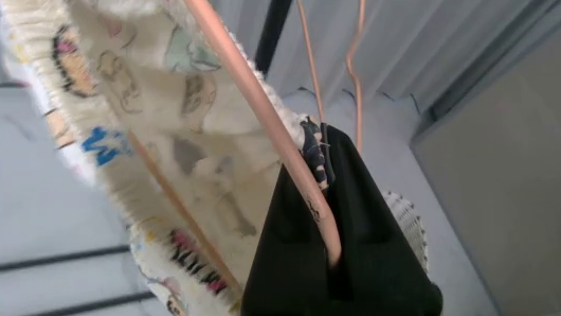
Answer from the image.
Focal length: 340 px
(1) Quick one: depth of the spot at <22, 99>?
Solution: Estimated at 45.6 inches.
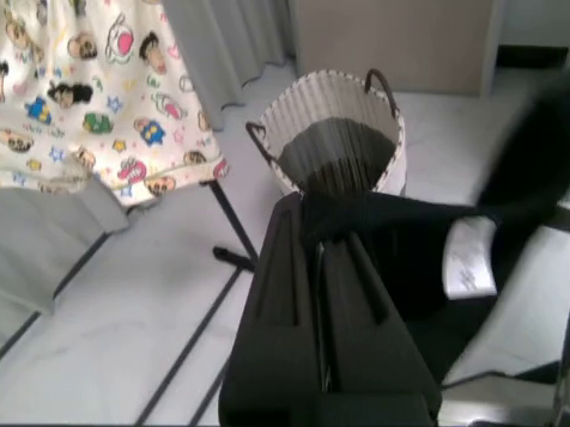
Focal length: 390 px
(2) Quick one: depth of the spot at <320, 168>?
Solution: Estimated at 49.5 inches.
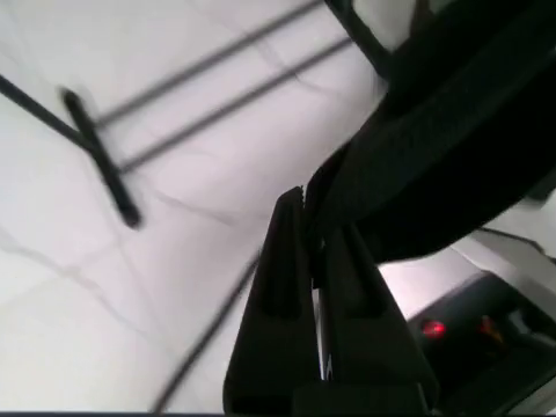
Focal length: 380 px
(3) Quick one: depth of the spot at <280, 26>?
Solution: Estimated at 38.4 inches.
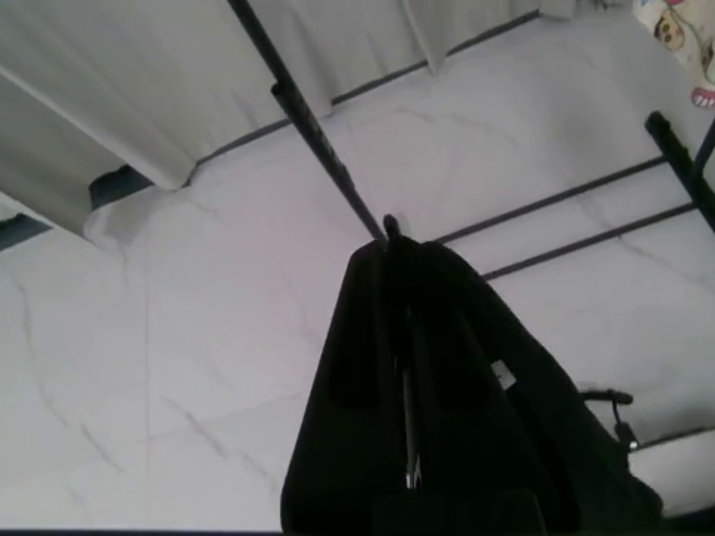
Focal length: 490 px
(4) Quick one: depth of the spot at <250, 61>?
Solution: Estimated at 54.2 inches.
